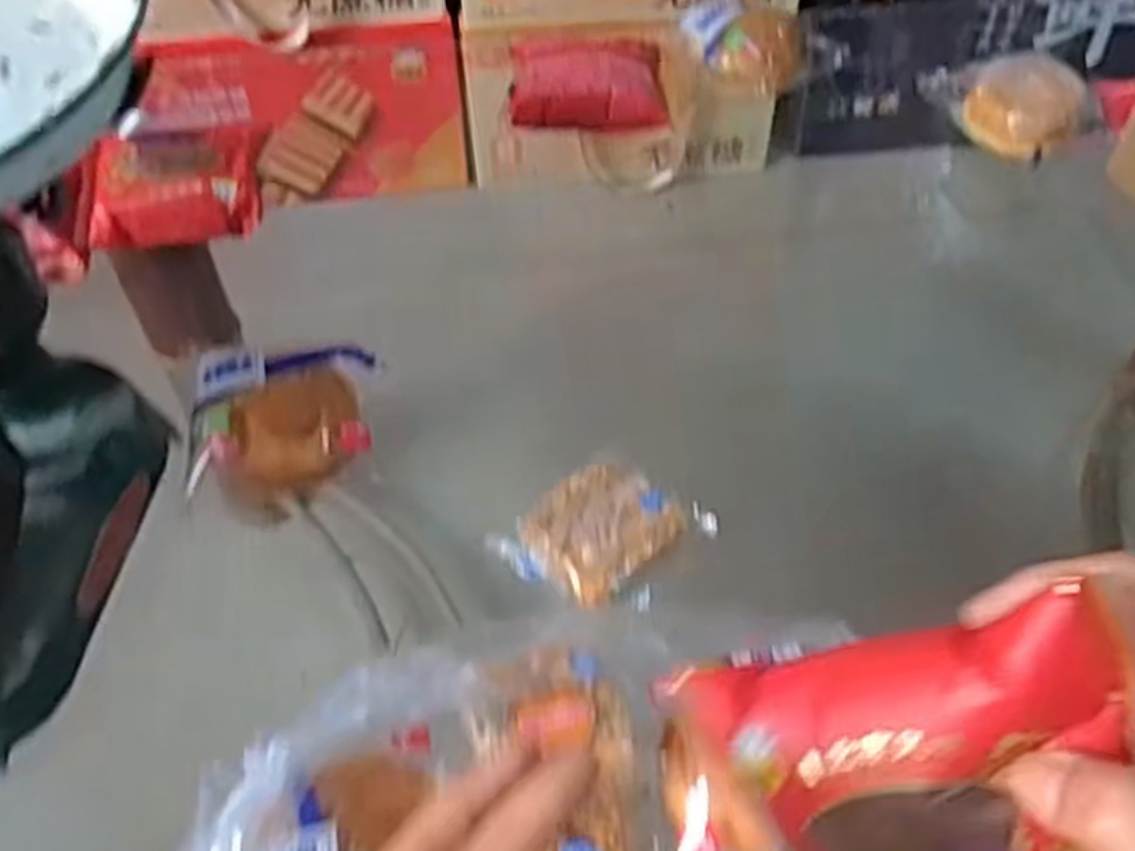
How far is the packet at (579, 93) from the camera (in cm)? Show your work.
Opposite edges: (509, 87), (664, 92)
Real size ≈ 11.3 cm
Size in pixels = √((664 − 509)² + (92 − 87)²) = 155 px
Focal length ≈ 1090 px
Depth = focal length × real size / size in pixels = 1090 × 11.3 / 155 = 79.5 cm
